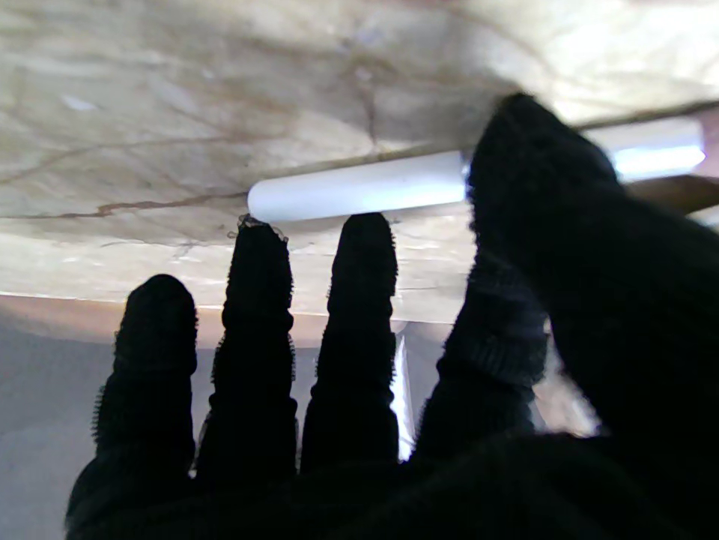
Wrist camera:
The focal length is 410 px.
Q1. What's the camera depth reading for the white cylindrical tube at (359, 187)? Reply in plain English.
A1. Estimated at 104 mm.

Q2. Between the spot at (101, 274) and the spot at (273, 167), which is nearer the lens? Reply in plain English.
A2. That would be the spot at (273, 167).

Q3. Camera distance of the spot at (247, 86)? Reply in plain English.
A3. The camera is 71 mm from the spot at (247, 86).

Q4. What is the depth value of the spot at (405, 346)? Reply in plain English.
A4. The camera is 478 mm from the spot at (405, 346).

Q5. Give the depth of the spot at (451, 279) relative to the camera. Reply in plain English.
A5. Depth: 253 mm.

